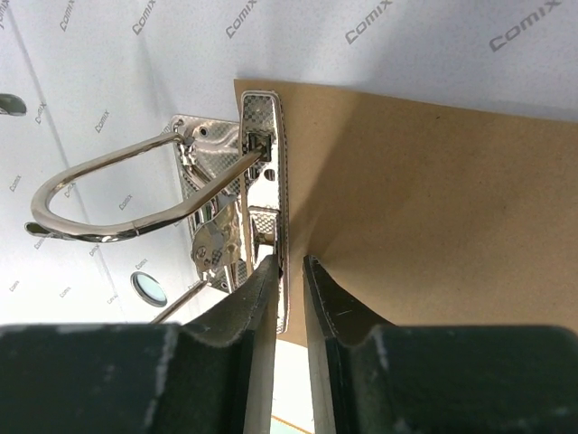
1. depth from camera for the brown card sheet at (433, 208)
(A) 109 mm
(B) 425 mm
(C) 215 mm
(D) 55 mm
A
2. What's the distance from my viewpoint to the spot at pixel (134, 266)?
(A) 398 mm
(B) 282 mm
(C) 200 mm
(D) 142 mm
C
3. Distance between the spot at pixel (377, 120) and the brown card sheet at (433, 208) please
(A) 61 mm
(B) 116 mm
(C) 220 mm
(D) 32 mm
D
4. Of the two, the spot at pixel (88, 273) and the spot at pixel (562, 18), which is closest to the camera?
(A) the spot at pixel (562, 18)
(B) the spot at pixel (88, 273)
A
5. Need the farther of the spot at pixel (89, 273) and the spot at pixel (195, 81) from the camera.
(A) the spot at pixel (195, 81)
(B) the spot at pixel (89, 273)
B
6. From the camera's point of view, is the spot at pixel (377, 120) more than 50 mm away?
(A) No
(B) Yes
B
